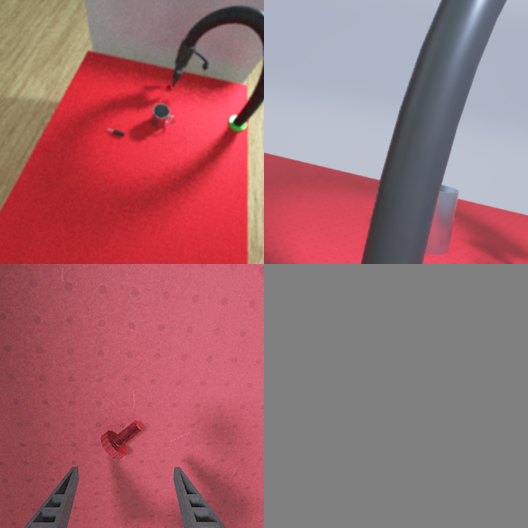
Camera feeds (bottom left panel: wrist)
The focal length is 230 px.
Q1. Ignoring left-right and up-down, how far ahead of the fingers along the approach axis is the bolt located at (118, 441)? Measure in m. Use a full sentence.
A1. Counting only the direction the gripper points, the bolt located at (118, 441) is ahead of the jaw tips by 0.047 m.

